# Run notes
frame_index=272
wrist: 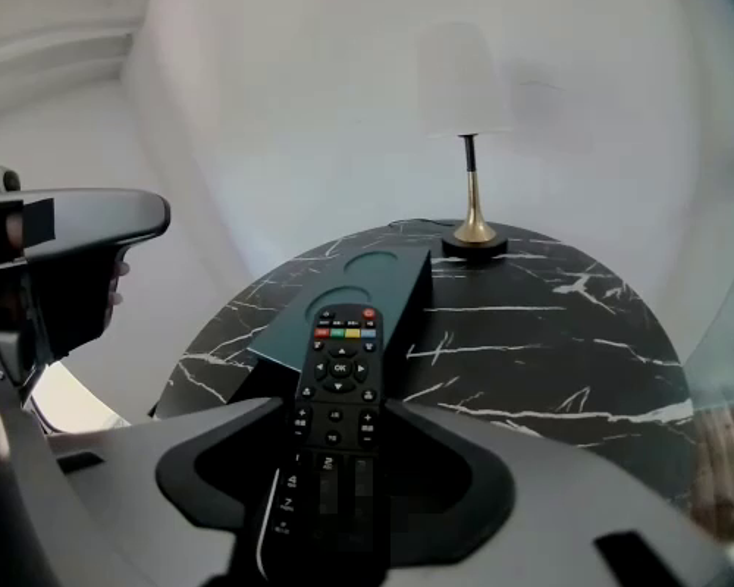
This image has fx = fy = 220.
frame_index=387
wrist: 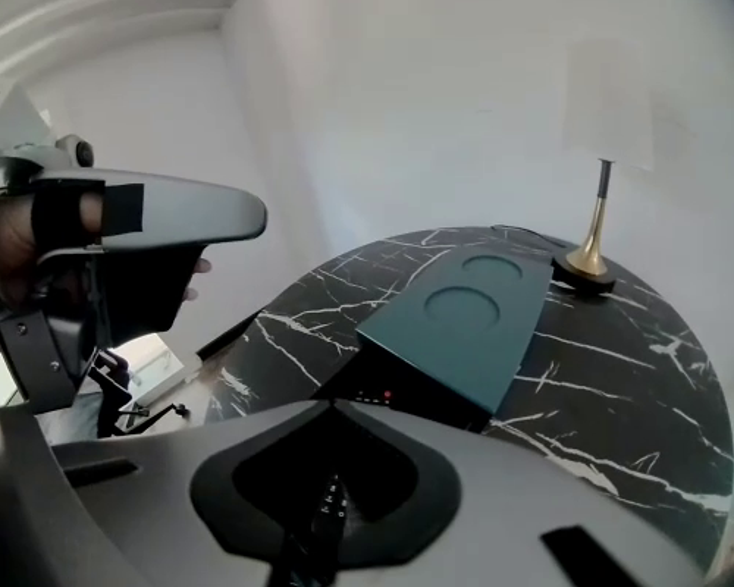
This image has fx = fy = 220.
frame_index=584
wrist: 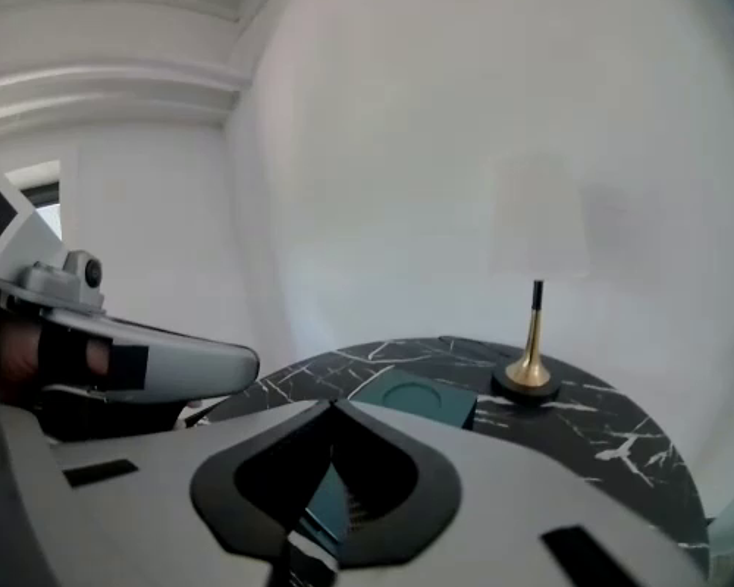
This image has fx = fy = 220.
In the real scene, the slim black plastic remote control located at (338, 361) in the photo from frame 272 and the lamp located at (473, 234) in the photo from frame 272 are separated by 38.9 centimetres, point to point.
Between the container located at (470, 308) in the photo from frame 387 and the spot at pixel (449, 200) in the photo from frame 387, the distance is 48.6 centimetres.
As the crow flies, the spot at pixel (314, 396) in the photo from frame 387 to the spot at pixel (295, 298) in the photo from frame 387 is 27.1 centimetres.
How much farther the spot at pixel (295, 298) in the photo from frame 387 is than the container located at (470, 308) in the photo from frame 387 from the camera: 20.0 centimetres.
